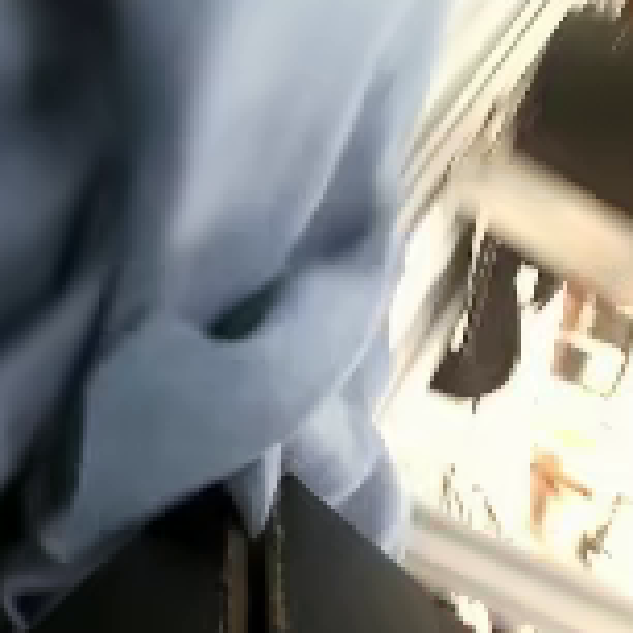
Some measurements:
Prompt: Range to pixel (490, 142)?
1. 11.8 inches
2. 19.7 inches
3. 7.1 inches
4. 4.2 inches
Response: 2

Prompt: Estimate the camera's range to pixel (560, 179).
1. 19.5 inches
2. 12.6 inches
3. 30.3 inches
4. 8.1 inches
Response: 1

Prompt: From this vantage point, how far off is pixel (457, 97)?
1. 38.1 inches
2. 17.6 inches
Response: 2

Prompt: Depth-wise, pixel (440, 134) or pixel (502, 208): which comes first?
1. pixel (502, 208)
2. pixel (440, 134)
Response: 2

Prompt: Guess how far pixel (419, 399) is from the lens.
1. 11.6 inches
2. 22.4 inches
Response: 2

